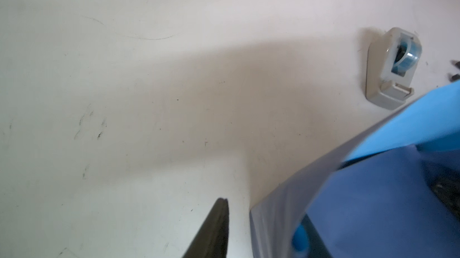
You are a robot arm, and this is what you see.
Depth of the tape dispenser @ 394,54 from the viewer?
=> 29.1cm.
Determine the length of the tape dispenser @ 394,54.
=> 12.3cm.
